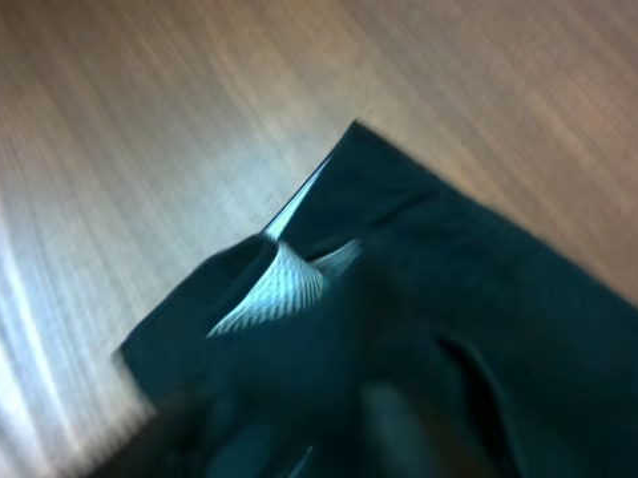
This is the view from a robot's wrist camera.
### How much approach distance remains between the fingertips and the black cloth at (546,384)?
(a) 34.6 cm
(b) 12.7 cm
(c) 21.0 cm
b

### Estimate the left/right move needed to align the gripper with the black cloth.
(a) right: 15.7 cm
(b) left: 15.7 cm
a

